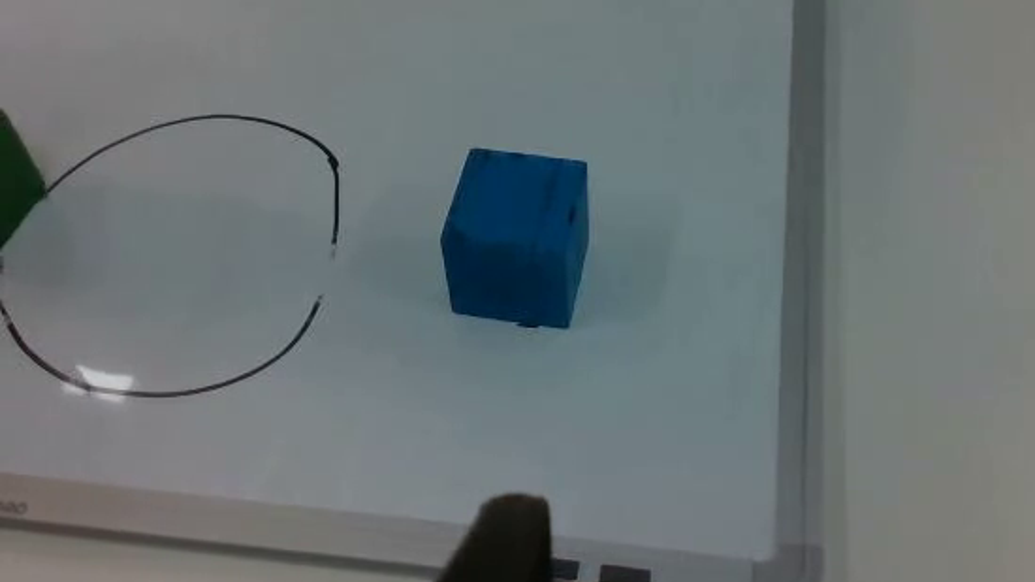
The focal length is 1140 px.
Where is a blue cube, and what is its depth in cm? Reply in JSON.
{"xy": [516, 228], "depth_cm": 43.3}
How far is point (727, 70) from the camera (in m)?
0.567
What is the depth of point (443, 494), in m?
0.418
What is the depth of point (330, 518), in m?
0.413
